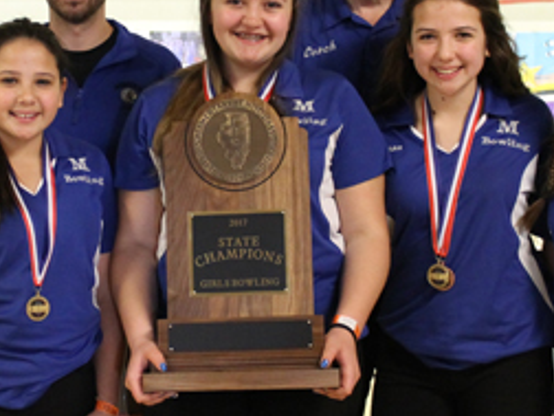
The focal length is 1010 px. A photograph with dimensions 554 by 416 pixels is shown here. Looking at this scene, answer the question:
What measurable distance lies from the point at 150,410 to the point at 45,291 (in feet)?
0.91

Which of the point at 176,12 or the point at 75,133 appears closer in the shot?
the point at 75,133

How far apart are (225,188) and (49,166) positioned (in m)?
0.34

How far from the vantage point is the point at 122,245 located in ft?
6.08

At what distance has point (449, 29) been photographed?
1.87 metres

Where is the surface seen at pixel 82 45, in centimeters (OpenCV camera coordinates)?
(-44, -37, 225)

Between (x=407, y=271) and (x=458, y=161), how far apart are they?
22 cm

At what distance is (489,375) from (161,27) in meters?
8.93

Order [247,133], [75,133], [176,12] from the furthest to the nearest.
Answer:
[176,12], [75,133], [247,133]

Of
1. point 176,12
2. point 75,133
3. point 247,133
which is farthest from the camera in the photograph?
point 176,12

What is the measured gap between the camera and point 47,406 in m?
1.74

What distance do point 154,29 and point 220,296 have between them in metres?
8.94

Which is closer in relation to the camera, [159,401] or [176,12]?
[159,401]

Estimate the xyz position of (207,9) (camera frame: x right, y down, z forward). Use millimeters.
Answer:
(-125, -355, 1808)

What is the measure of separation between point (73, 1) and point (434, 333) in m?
1.06

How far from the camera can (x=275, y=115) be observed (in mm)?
1719

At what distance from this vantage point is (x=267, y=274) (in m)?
1.70

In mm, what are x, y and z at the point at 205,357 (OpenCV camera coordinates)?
(-118, 247, 1660)

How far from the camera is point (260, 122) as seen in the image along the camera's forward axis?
67.3 inches

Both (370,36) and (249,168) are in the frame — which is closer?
(249,168)

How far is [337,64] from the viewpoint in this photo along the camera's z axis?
2248 mm

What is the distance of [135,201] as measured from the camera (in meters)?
1.85

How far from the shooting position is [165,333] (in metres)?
1.67
